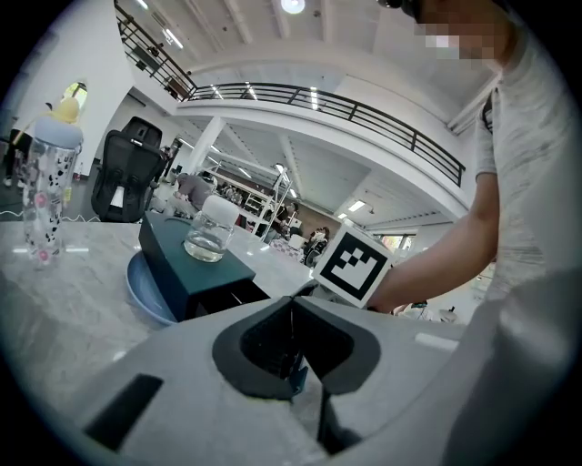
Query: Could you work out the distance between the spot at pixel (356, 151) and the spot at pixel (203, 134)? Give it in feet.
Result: roughly 10.7 ft
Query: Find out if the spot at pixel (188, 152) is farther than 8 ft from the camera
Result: yes
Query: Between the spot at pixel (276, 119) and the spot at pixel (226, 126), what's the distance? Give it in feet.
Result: roughly 6.7 ft
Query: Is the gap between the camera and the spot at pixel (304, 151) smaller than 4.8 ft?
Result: no
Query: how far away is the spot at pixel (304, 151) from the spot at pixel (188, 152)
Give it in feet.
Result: roughly 21.8 ft
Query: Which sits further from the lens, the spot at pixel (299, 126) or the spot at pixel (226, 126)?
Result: the spot at pixel (226, 126)
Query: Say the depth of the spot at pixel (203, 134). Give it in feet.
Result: roughly 8.0 ft
